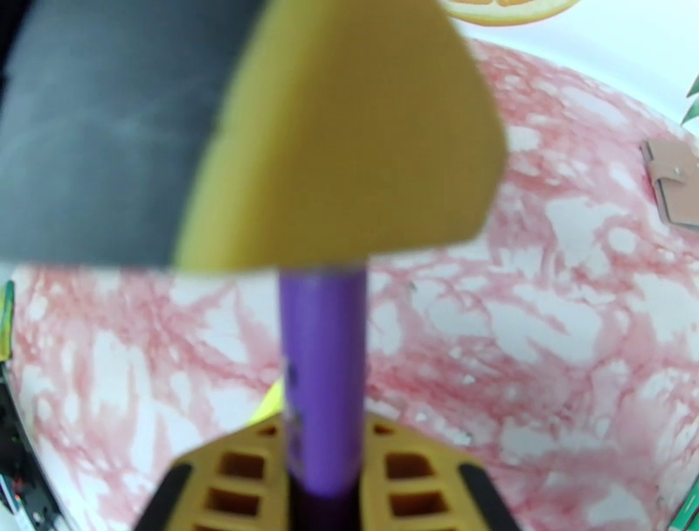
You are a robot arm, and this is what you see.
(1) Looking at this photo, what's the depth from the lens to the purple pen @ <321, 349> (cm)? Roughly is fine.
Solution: The camera is 5 cm from the purple pen @ <321, 349>.
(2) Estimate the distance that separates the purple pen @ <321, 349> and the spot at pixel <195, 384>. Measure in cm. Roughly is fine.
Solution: I'd say 23 cm.
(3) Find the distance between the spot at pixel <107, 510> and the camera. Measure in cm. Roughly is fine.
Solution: Around 19 cm.
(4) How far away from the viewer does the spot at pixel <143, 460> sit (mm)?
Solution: About 214 mm from the camera.
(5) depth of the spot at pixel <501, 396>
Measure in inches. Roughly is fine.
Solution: About 7 in from the camera.
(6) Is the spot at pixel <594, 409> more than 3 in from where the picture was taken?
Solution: yes
